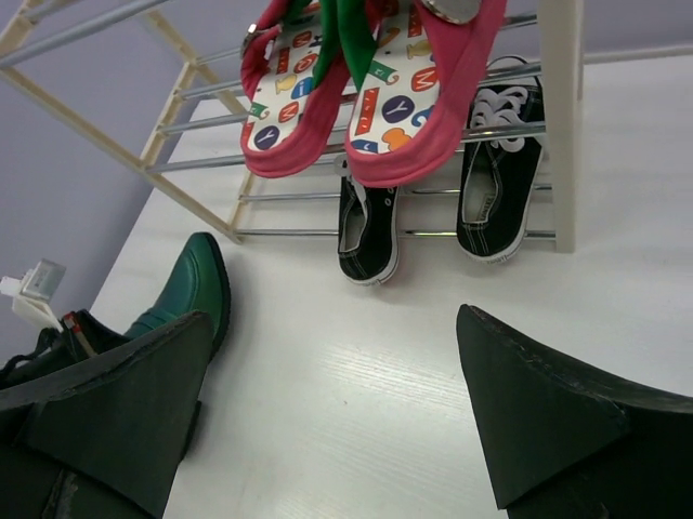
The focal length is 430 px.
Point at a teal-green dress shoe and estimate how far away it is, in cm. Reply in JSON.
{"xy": [198, 280], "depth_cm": 54.0}
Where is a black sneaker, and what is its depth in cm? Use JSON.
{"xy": [366, 249], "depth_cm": 43.6}
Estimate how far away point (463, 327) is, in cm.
14.4
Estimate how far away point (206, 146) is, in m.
0.802
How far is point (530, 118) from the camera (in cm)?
42.8
